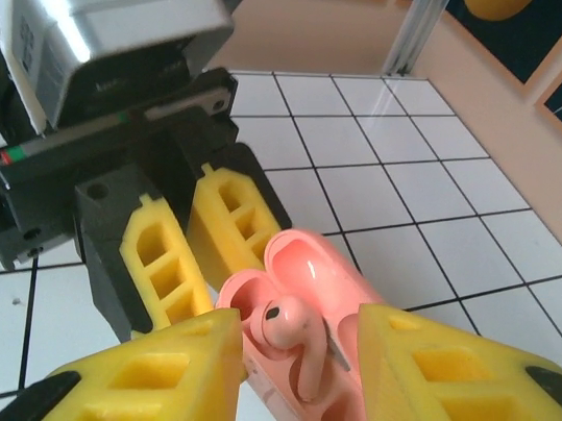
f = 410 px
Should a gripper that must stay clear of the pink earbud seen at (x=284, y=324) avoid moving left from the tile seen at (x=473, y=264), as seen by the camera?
yes
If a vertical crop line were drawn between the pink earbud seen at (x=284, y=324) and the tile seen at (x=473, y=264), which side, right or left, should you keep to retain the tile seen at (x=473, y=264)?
right
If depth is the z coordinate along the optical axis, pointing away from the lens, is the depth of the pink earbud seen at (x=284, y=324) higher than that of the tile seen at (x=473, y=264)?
no
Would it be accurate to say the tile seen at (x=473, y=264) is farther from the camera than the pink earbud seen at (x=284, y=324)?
yes
